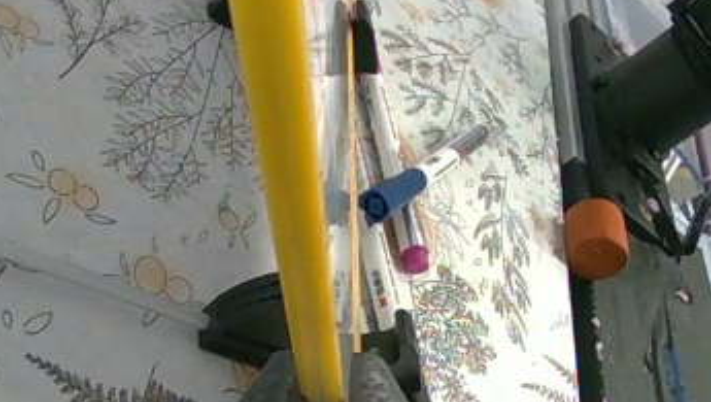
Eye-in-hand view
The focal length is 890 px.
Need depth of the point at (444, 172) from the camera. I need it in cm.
Somewhere near 37.4 centimeters.

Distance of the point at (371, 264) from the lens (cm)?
Somewhere near 32.3 centimeters.

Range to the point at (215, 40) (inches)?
It's about 13.6 inches away.

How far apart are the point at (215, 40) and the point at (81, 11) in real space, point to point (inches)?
~2.3 inches

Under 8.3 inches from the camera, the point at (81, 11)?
nope

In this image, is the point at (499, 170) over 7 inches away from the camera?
yep

